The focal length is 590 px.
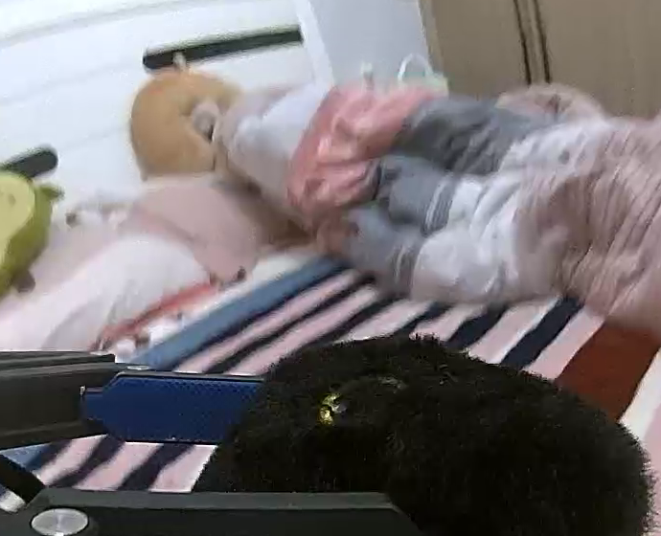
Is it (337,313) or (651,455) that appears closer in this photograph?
(651,455)

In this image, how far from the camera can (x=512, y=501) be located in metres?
0.076

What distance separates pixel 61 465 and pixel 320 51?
144.3 cm

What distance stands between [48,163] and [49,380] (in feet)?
3.605

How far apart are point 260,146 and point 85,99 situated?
19.39 inches

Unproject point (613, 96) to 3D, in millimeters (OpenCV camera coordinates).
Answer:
(970, -656, 1866)

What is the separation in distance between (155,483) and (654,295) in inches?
19.07

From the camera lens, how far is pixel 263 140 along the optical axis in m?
0.912

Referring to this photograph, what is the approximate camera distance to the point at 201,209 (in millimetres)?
1005

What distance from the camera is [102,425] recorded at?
0.139 metres

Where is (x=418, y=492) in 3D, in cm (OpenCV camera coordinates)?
(1.3, 3.3, 8.2)

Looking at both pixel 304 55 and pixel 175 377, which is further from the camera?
pixel 304 55

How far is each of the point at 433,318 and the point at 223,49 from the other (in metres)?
1.056

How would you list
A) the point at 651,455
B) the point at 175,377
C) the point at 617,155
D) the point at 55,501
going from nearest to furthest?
the point at 55,501
the point at 175,377
the point at 651,455
the point at 617,155

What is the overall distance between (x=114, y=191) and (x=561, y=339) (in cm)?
91.6

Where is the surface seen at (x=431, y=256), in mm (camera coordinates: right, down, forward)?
(117, -14, 683)

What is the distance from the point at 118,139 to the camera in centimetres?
119.7

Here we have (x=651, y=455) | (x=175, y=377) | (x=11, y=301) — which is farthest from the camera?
(x=11, y=301)

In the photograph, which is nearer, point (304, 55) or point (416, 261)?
point (416, 261)

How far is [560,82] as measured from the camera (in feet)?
6.505

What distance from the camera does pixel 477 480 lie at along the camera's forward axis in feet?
0.258

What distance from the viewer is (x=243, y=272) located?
90.4 centimetres

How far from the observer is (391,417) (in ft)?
0.310
